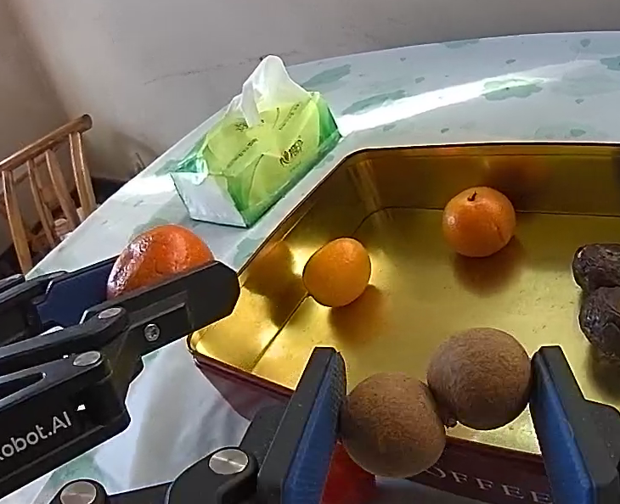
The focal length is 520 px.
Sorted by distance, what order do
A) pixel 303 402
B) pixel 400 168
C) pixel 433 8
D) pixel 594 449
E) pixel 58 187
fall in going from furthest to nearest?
pixel 58 187 → pixel 433 8 → pixel 400 168 → pixel 303 402 → pixel 594 449

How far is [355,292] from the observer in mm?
290

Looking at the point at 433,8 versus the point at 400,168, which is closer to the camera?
the point at 400,168

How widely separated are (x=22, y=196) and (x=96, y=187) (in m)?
1.240

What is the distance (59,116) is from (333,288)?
2814 mm

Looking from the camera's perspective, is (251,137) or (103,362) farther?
(251,137)

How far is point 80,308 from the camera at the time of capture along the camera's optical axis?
18.3cm

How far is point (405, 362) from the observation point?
0.251m

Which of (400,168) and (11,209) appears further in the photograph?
(11,209)

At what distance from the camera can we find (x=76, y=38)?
1808mm

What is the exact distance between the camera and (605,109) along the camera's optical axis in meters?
0.348

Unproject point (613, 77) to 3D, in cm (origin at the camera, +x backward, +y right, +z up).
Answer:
(-38.2, 25.9, 15.5)

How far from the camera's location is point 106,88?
1874mm

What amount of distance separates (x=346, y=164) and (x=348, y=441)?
0.811ft

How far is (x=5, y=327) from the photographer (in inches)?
6.66

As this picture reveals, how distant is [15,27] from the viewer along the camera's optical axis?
7.583 ft

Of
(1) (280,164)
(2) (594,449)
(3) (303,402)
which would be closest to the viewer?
(2) (594,449)

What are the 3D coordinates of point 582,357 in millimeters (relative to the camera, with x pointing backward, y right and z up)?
(-204, 117, -48)

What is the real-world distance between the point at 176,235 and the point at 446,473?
0.126m

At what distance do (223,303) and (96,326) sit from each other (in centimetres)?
4.9

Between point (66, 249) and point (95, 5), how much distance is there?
1.317 meters

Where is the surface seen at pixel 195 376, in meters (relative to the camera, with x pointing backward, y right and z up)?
(-0.309, -0.072, -0.075)

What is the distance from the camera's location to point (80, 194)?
3.877 ft
